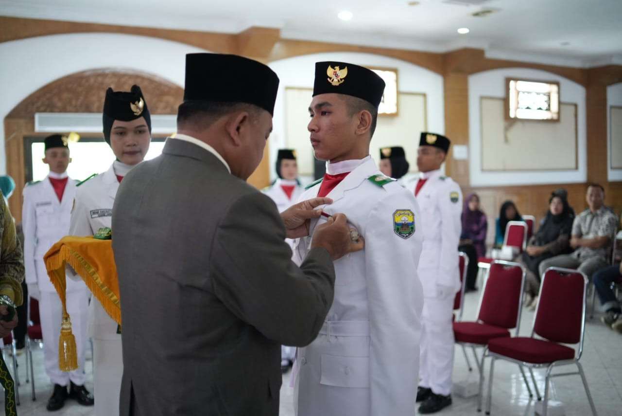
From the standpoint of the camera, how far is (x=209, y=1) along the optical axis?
7.21m

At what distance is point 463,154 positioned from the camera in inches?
413

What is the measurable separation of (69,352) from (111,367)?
186mm

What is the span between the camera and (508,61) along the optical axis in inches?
439

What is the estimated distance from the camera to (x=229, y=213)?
115 centimetres

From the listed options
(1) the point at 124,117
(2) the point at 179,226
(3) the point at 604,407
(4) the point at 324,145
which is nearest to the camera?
(2) the point at 179,226

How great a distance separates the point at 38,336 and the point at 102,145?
416 cm

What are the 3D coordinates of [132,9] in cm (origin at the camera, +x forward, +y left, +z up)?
(743, 241, 269)

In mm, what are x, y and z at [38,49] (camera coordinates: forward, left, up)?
(7137, 3543, 2054)

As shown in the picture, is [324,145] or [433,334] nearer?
[324,145]

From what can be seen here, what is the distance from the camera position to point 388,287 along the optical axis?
5.45 ft

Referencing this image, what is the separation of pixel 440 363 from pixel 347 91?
2.42m

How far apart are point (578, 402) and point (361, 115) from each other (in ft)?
9.74

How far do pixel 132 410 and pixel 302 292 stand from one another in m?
0.56

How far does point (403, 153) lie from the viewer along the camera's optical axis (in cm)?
574

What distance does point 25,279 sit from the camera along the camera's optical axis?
15.8 feet

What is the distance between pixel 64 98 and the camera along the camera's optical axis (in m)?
7.35

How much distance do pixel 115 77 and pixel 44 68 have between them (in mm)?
894

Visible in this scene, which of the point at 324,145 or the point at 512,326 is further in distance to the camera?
the point at 512,326

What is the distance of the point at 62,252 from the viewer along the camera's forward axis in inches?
79.1

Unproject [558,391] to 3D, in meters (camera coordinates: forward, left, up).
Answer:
(3.96, -1.79, -1.32)

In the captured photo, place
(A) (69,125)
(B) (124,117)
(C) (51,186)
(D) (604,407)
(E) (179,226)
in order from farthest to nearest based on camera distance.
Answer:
(A) (69,125), (C) (51,186), (D) (604,407), (B) (124,117), (E) (179,226)

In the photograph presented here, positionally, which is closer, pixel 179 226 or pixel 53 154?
pixel 179 226
